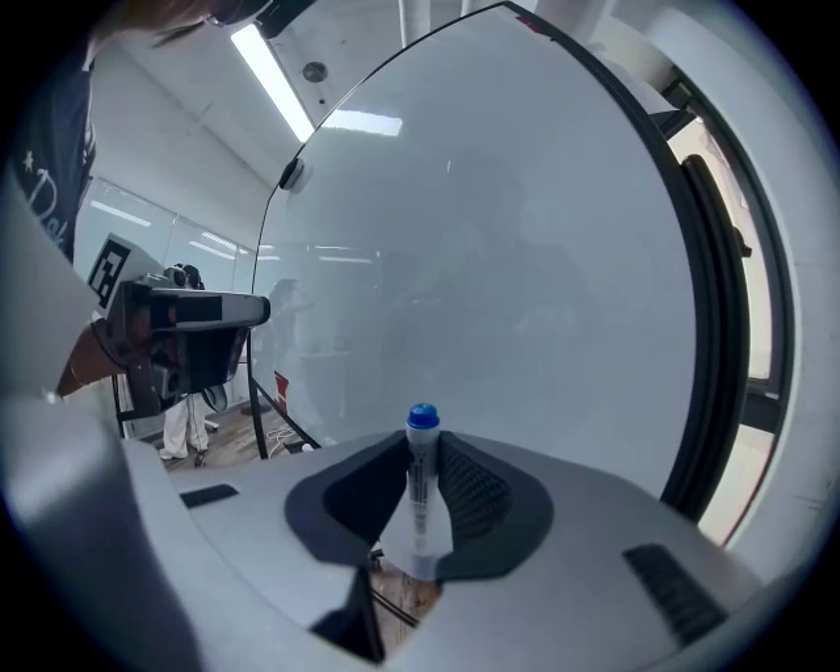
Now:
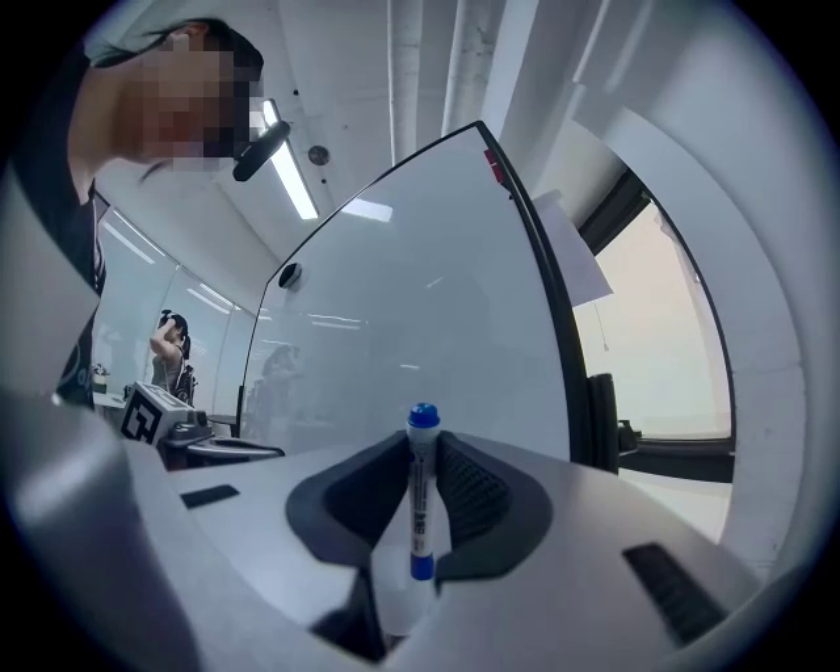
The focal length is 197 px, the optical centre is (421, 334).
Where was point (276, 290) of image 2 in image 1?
[276, 200]
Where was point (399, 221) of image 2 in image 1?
[420, 73]
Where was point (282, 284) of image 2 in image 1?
[283, 184]
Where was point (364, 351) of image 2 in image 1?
[379, 189]
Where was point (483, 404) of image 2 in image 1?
[558, 193]
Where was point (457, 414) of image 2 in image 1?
[520, 210]
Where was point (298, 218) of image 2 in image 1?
[296, 145]
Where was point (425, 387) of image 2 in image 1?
[469, 192]
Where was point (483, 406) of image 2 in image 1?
[559, 194]
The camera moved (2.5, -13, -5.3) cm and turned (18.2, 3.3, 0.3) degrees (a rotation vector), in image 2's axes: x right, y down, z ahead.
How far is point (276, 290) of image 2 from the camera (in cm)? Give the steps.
In image 1: (276, 200)
Lens distortion: too large to triangulate
Estimated depth: about 75.0 cm
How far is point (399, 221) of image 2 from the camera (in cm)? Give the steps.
In image 1: (420, 73)
Lens distortion: too large to triangulate
Estimated depth: about 35.2 cm
